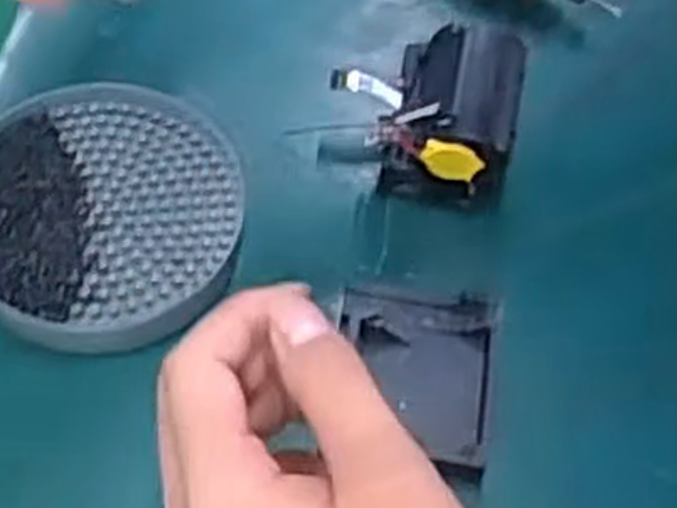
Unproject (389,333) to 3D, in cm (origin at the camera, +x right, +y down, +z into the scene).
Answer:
(2.0, 3.1, 46.1)

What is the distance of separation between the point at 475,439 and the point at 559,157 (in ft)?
0.479

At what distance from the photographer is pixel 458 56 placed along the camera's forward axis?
1.587 ft

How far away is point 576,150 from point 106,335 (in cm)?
22.1

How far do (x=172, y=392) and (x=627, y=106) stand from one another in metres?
0.295

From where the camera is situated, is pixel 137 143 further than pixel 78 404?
Yes

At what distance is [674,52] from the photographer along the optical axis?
557 millimetres

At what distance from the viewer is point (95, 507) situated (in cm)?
42.2

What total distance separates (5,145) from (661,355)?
0.930 ft

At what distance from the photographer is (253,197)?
49.1 centimetres

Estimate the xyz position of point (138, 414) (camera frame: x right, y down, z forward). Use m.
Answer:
(-0.074, 0.059, 0.439)

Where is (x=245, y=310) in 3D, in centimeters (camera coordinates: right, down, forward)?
(-2.7, 1.6, 34.0)

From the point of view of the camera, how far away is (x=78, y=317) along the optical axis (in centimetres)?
44.2

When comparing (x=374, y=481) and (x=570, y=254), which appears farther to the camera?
(x=570, y=254)

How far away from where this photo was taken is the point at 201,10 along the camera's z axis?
0.533 meters

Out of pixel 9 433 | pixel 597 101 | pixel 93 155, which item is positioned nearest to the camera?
pixel 9 433

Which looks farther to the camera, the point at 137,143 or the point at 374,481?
the point at 137,143

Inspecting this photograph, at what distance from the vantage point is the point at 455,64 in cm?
48.2

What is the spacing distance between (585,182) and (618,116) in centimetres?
4.1

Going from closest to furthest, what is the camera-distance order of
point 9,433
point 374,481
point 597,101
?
1. point 374,481
2. point 9,433
3. point 597,101

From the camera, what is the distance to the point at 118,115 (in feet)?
1.620

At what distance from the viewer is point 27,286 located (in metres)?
0.445

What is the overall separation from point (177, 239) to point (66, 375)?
68mm
